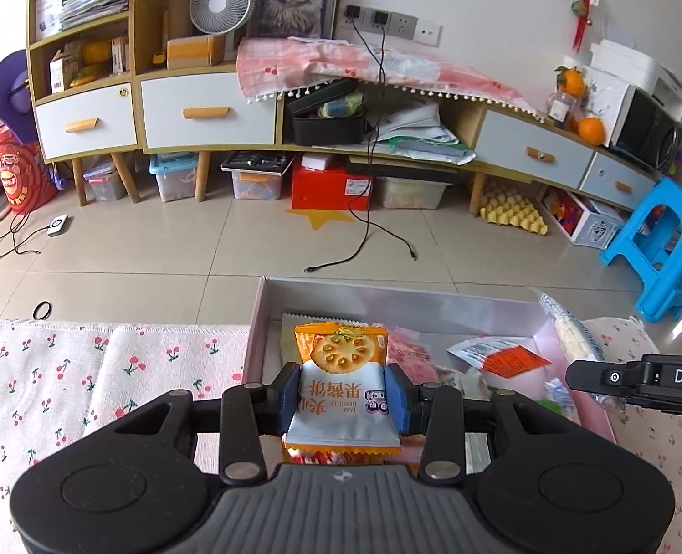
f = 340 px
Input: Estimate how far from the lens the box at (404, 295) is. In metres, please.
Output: Roughly 0.244 metres.
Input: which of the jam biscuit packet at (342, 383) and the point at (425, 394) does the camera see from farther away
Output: The jam biscuit packet at (342, 383).
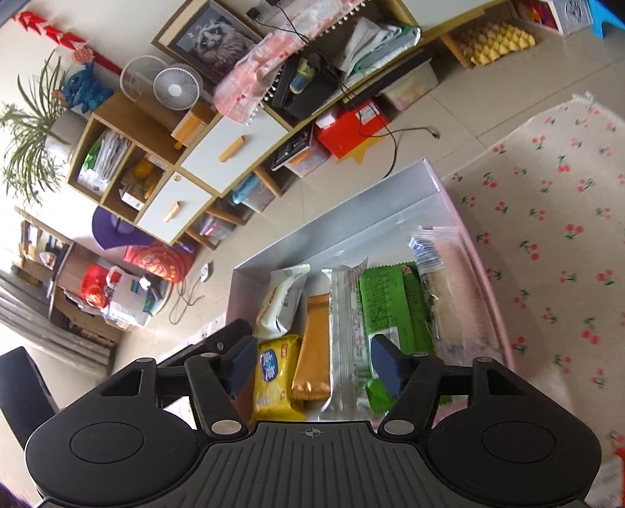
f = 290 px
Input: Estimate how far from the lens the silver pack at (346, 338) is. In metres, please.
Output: Roughly 0.216 metres.
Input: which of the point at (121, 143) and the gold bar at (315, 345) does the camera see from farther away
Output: The point at (121, 143).
